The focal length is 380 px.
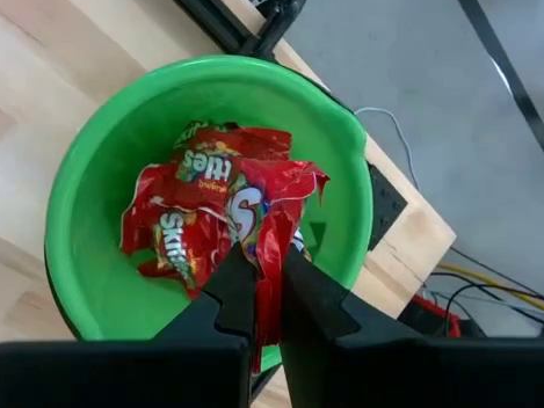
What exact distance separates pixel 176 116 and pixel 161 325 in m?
0.13

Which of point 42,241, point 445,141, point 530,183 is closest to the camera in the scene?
point 42,241

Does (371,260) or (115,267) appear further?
(371,260)

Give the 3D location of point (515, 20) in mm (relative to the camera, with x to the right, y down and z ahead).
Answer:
(963, -731, 1580)

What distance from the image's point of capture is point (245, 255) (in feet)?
0.31

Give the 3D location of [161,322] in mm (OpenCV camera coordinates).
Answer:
(-65, 70, 218)

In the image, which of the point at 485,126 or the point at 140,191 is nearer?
the point at 140,191

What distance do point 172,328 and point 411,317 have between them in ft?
5.09

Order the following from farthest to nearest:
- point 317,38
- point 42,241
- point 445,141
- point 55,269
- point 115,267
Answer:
point 445,141 → point 317,38 → point 42,241 → point 115,267 → point 55,269

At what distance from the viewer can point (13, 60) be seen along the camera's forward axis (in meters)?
0.24

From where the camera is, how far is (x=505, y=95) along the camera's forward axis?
1.65 meters

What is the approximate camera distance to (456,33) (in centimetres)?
147.1

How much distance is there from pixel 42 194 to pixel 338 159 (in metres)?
0.21

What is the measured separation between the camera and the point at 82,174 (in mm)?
152

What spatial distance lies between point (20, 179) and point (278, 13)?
0.22 metres

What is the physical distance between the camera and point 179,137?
26.3 centimetres

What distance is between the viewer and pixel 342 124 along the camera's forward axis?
195 mm

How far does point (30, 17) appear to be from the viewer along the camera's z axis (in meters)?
0.24

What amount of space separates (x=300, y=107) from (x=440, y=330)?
132.6cm

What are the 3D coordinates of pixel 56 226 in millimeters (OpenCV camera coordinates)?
(-90, 9, 150)

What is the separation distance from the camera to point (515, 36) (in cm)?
160.1

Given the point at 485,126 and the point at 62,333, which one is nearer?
the point at 62,333

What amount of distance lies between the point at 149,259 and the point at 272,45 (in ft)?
0.58
